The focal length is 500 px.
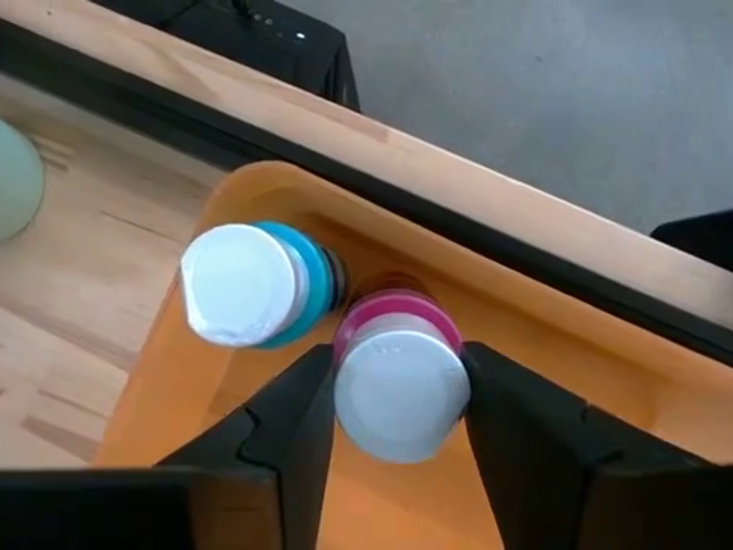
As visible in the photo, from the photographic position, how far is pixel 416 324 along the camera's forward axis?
104mm

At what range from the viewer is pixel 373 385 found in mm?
98

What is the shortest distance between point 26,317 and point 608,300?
0.792 ft

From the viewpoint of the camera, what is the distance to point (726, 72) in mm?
951

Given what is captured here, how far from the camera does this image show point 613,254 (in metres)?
0.20

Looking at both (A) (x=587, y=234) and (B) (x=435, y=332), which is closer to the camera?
(B) (x=435, y=332)

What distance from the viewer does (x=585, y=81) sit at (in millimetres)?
975

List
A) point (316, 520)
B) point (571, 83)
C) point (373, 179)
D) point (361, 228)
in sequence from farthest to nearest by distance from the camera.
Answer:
point (571, 83) > point (373, 179) > point (361, 228) > point (316, 520)

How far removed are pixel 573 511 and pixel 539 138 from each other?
1.02 metres

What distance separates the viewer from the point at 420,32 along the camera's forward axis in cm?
100.4

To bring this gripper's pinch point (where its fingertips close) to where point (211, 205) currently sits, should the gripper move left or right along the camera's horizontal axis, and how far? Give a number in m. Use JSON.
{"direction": "left", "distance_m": 0.055}

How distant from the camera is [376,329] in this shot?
10.1cm

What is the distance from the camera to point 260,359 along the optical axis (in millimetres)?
209

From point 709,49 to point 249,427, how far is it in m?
1.20

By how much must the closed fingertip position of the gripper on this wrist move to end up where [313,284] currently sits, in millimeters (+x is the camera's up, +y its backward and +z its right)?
(16, -17, -22)

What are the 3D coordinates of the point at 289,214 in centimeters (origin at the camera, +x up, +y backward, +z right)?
(2.3, -18.6, -2.9)

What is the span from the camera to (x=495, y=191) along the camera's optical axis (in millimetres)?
198

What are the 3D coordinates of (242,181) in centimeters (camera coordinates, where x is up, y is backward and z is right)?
(2.8, -14.9, -3.7)

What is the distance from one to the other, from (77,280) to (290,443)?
0.634ft

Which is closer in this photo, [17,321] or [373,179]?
[373,179]

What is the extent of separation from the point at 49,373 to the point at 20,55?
0.442ft

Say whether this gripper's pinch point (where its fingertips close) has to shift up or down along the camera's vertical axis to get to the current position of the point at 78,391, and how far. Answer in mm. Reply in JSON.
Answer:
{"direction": "down", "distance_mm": 32}

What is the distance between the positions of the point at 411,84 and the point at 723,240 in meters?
0.87

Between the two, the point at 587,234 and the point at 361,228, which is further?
the point at 587,234

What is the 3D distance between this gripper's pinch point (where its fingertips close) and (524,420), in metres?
0.04

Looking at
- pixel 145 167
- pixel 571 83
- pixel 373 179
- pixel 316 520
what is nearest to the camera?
pixel 316 520

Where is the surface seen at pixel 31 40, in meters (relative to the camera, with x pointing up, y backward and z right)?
(0.095, -0.198, -0.136)
